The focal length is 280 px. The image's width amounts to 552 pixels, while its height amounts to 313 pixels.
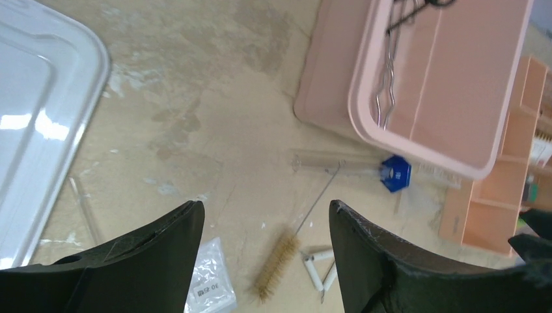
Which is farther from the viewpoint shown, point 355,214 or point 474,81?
point 474,81

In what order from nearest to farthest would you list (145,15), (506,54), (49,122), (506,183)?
(49,122)
(145,15)
(506,54)
(506,183)

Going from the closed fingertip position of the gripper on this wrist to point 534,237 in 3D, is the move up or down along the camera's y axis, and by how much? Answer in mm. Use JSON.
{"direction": "down", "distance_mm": 33}

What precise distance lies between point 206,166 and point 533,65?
556mm

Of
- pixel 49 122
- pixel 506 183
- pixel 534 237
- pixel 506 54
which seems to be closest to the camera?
pixel 534 237

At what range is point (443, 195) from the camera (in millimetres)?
514

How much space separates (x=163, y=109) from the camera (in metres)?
0.281

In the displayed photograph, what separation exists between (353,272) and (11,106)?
0.904ft

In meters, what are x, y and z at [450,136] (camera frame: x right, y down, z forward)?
(0.213, -0.028, 0.348)

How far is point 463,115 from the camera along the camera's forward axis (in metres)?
0.341

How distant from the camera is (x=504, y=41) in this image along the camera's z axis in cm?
31.9

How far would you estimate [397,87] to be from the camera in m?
0.420

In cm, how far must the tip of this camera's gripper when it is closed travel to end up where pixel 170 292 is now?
6.2

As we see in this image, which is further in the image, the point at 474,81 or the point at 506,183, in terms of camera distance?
the point at 506,183

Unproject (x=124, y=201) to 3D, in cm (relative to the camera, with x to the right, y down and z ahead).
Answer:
(-15.3, 4.2, 27.3)

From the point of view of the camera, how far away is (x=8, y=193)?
22.1 cm

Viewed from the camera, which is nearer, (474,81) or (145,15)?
(145,15)

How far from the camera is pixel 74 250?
0.843 ft

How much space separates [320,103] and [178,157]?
0.515 ft

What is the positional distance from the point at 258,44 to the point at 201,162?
0.491 feet

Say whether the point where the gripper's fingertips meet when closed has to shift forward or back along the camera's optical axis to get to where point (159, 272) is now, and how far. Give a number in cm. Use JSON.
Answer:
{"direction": "back", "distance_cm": 5.6}

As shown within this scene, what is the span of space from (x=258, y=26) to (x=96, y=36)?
16.2 cm

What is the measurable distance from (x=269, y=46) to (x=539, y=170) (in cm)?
61.3

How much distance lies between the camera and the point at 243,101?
31.9cm

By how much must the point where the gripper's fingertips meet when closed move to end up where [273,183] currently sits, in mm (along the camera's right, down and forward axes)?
(0, 5, 199)

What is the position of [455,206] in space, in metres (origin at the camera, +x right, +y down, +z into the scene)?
(0.315, 0.084, 0.498)

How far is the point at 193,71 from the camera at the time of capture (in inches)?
11.46
